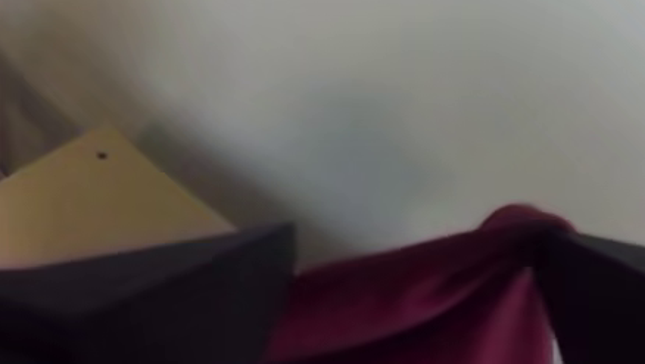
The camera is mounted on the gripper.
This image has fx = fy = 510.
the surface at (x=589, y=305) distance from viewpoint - 8 centimeters
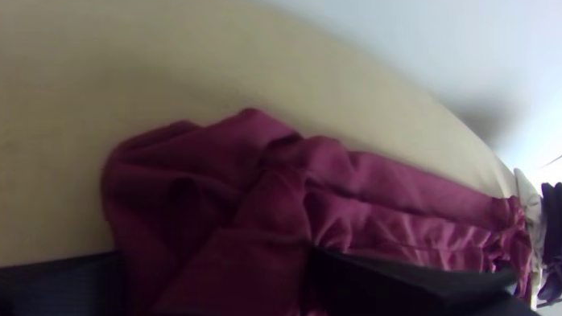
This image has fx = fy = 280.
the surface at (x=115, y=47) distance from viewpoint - 14 centimeters
